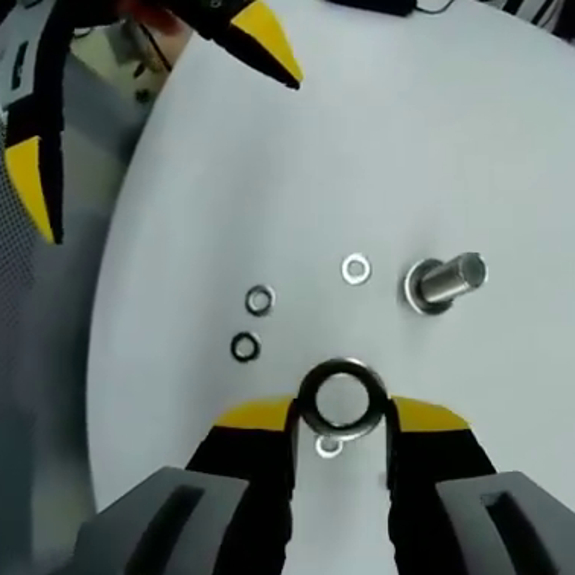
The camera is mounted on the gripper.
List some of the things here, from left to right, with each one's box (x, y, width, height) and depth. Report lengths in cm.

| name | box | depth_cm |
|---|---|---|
| small metal washer | [245, 284, 30, 32] | 19.6 |
| small metal washer | [315, 435, 29, 24] | 17.7 |
| metal bolt | [403, 253, 84, 62] | 17.3 |

